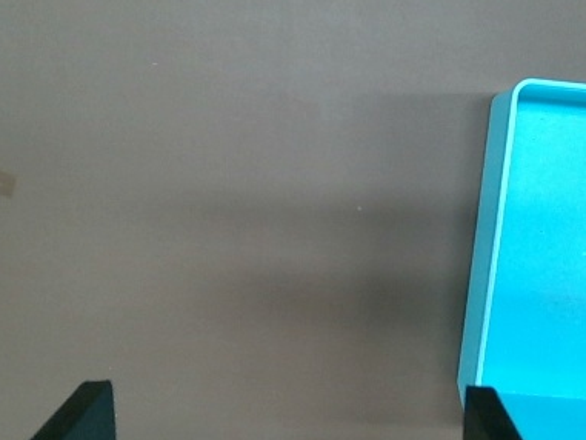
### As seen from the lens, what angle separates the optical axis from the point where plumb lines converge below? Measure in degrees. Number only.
12

